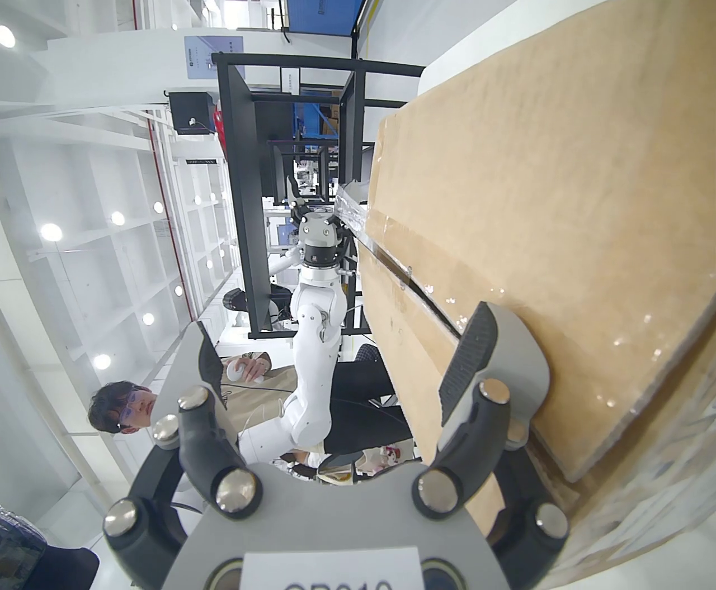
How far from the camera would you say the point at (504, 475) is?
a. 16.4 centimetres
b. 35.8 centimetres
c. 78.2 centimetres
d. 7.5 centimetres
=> d.
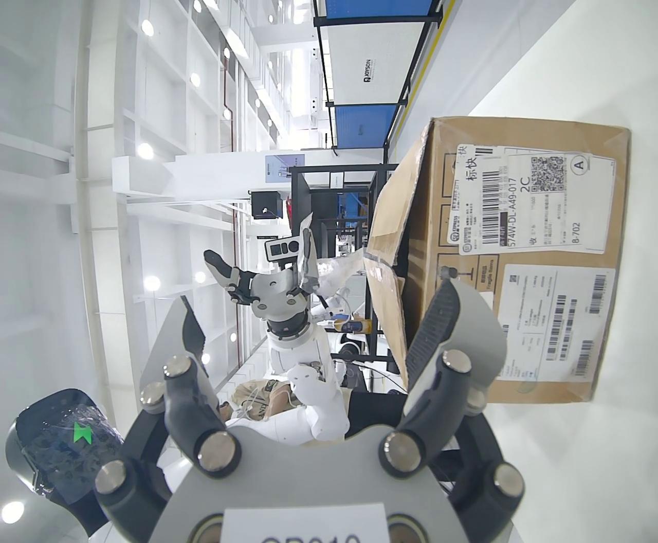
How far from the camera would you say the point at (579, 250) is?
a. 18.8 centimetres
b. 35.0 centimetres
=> a.
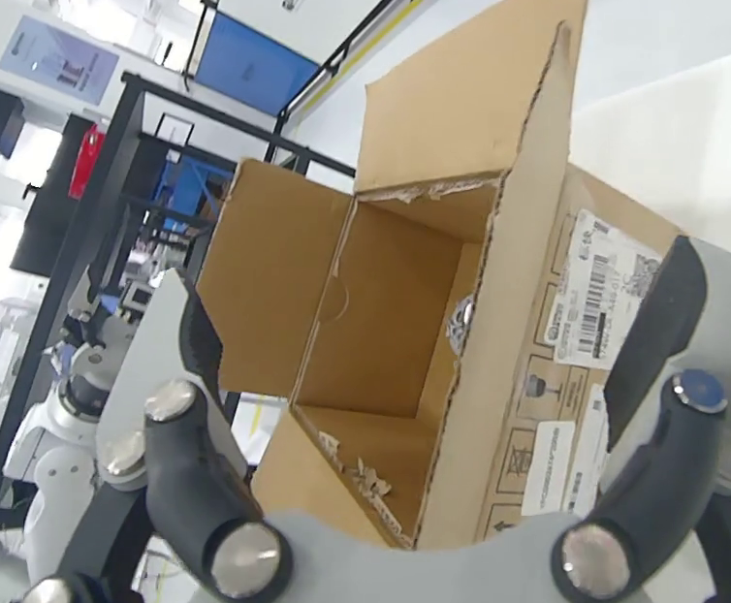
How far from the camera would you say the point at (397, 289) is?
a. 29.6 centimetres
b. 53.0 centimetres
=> b.
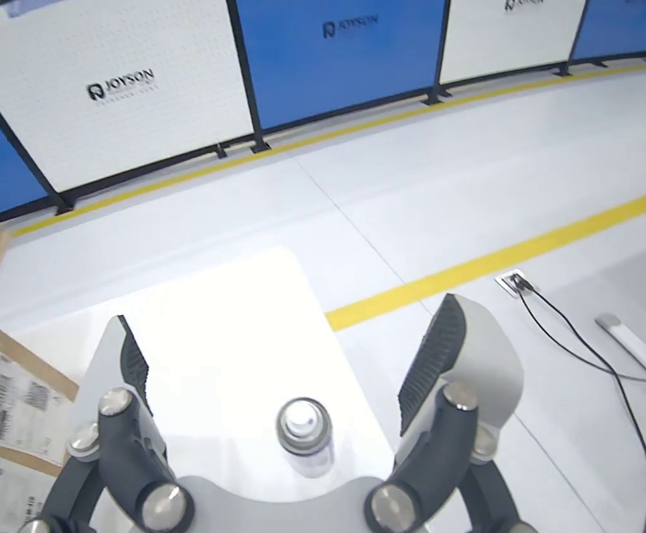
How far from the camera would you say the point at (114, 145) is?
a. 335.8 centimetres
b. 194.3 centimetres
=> b.
